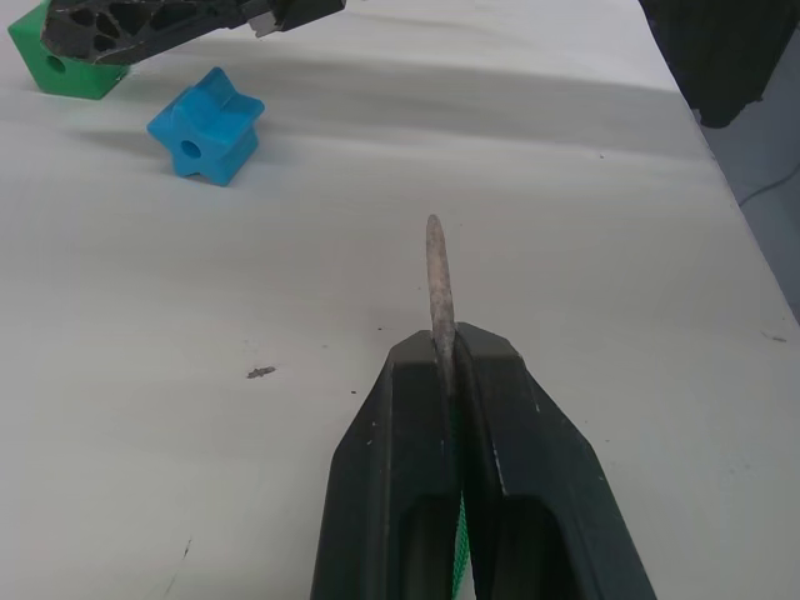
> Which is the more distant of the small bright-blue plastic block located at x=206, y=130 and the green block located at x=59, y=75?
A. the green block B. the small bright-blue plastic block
A.
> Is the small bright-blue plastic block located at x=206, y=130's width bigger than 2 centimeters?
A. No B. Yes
B.
